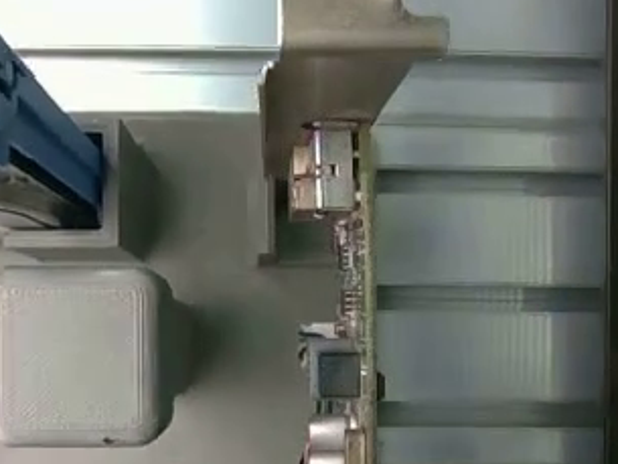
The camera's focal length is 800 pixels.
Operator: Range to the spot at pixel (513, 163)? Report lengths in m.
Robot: Maybe 0.280 metres.
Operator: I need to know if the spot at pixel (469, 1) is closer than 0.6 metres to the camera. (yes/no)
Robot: yes
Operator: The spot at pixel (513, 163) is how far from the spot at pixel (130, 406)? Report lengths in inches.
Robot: 7.6 inches
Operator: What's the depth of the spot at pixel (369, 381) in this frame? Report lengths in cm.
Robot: The camera is 13.4 centimetres from the spot at pixel (369, 381).
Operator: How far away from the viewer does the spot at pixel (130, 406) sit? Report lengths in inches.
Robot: 4.8 inches or so.
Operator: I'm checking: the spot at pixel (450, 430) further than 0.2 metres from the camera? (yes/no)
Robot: yes
